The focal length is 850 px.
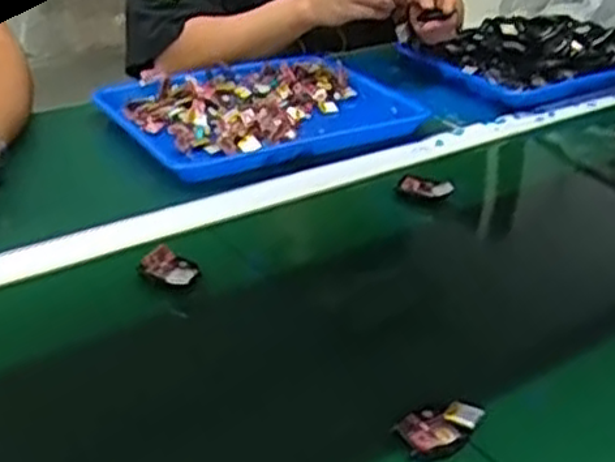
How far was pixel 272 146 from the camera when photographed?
0.881 m

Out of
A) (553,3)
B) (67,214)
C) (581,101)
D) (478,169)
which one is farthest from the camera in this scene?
(478,169)

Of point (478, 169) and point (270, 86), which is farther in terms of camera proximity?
point (478, 169)

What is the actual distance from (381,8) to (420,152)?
22.4 cm

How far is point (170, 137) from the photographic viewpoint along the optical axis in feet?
2.961

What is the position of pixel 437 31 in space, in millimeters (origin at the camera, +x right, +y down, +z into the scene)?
(165, -253, 1083)

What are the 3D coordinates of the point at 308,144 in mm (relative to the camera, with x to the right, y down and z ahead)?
(1, -92, 896)

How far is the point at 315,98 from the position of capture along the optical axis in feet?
3.313

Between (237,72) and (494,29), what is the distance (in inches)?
16.44

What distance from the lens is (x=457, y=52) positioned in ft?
3.865

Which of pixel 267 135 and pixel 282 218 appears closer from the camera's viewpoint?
pixel 267 135

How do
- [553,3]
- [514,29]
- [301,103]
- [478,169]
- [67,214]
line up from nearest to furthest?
[67,214] < [301,103] < [514,29] < [553,3] < [478,169]

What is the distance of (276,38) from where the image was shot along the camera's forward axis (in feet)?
3.576

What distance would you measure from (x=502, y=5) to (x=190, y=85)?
73.4 cm

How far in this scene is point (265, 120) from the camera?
35.76 inches

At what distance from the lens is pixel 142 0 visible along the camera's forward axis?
1144 millimetres

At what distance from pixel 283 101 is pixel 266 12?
16.4 cm

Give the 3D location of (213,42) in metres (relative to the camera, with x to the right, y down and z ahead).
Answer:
(-0.124, -0.247, 1.110)

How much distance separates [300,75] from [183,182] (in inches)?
10.52

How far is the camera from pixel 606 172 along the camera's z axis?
1.362 meters

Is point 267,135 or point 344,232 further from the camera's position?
point 344,232

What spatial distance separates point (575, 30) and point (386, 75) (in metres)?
0.273

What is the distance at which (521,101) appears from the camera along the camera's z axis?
103.8cm
